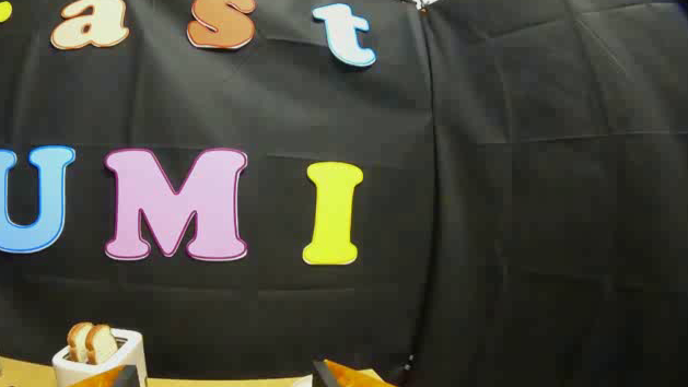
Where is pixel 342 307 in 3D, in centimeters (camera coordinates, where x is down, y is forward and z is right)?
(36.2, 95.3, 1.2)

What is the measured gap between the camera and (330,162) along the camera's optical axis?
3.277 feet

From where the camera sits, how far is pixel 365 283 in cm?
99.8

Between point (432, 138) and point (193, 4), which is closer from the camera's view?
point (193, 4)

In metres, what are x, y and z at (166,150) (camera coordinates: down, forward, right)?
(-0.128, 0.783, -0.431)

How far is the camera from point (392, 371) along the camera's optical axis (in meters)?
1.01

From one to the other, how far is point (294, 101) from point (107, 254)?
698 millimetres

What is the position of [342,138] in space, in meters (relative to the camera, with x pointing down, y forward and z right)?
(-0.184, 1.037, 0.003)

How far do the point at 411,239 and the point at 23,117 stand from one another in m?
1.20

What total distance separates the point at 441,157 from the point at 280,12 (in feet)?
2.51

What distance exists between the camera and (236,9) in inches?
37.33

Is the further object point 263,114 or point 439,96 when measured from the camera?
point 439,96

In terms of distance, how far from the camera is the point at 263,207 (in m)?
0.88

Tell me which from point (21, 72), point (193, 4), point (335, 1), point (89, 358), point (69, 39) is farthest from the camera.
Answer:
point (335, 1)

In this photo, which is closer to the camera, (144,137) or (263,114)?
(144,137)

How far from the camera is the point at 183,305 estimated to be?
2.464 ft

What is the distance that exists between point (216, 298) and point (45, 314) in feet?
1.56

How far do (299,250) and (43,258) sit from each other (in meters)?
0.67

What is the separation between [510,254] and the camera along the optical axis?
3.117 feet

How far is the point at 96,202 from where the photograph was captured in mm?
689

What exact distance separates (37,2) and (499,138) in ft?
5.00

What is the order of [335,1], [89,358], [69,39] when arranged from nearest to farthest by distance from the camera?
[89,358] < [69,39] < [335,1]

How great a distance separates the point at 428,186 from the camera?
3.839 feet
